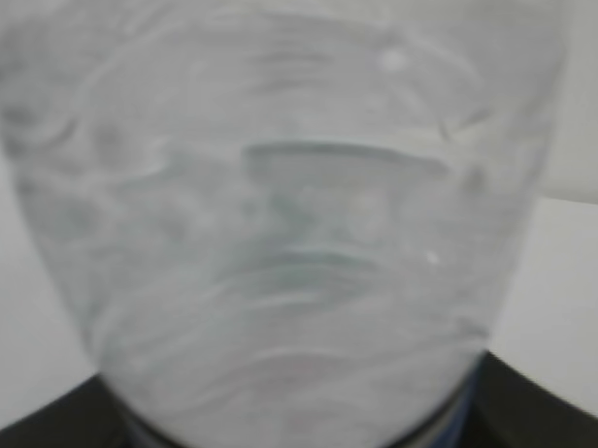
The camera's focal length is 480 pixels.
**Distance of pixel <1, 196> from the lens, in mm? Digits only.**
419

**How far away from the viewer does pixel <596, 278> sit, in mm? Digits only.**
304

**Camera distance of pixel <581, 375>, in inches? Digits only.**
9.7

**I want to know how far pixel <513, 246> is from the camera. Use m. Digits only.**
0.335

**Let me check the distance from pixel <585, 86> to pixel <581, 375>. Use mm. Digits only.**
208

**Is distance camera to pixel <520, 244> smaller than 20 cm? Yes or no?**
no

